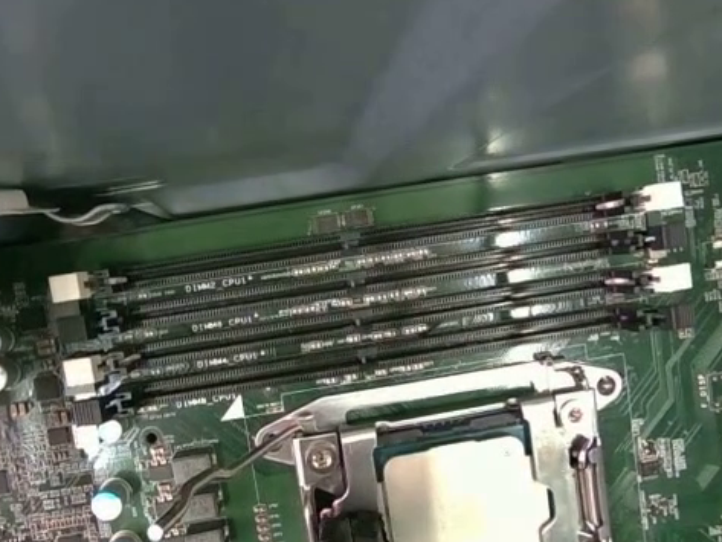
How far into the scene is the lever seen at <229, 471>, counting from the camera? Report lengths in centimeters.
about 16.0 centimeters
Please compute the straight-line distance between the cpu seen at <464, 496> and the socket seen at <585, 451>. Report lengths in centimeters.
about 3.6 centimeters
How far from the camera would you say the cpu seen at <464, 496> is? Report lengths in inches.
about 6.4 inches
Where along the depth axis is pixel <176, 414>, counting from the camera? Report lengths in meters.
about 0.159 meters
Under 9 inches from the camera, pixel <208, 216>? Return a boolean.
true
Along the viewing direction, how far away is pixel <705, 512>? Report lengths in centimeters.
about 17.9 centimeters
